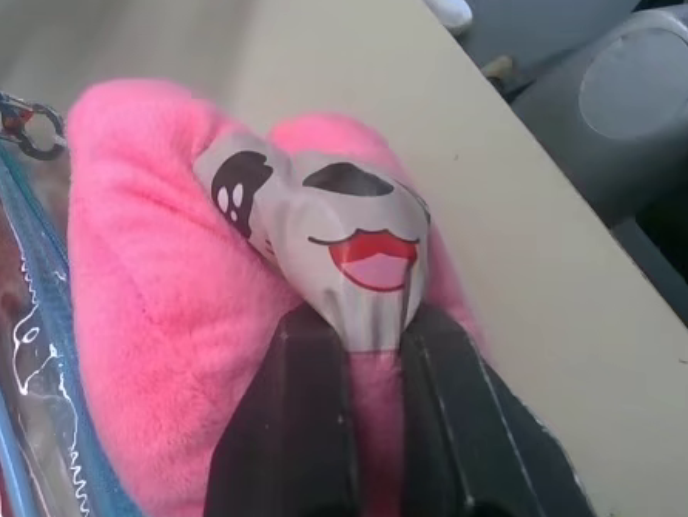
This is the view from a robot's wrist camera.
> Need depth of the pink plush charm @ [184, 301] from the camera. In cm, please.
9.0 centimeters
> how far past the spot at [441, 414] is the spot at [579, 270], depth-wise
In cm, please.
8.6 centimeters
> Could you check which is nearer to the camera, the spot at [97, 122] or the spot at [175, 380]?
The spot at [175, 380]
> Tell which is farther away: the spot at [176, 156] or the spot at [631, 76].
The spot at [631, 76]
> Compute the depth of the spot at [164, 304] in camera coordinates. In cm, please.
8.9 centimeters
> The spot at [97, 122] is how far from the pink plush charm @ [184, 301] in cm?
4.4 centimeters
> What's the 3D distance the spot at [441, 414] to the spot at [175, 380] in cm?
3.9 centimeters
